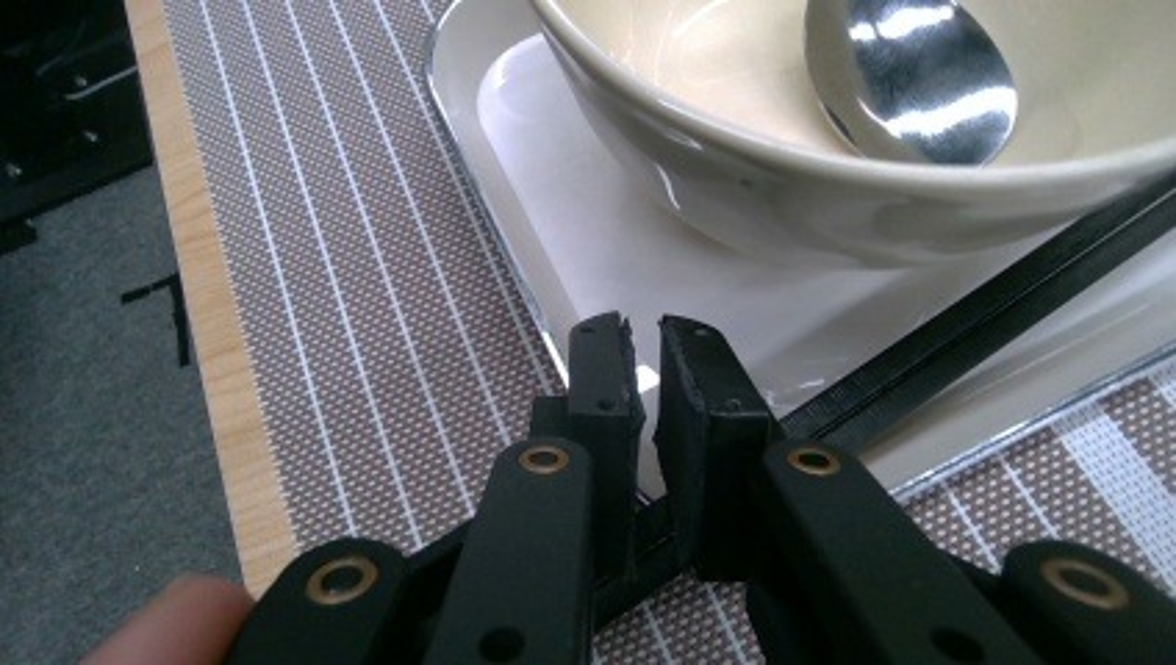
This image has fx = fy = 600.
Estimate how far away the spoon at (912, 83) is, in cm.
11.5
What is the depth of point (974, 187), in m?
0.065
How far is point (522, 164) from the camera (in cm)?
15.2
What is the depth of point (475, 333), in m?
0.141
